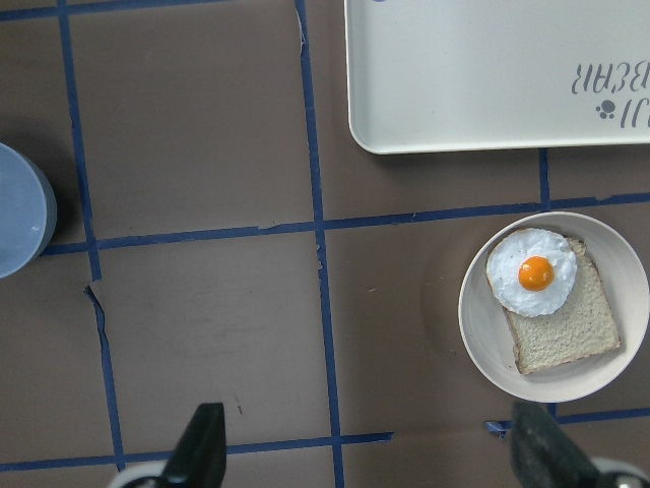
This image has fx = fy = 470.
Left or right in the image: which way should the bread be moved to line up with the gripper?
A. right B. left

B

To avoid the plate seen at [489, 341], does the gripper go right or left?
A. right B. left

B

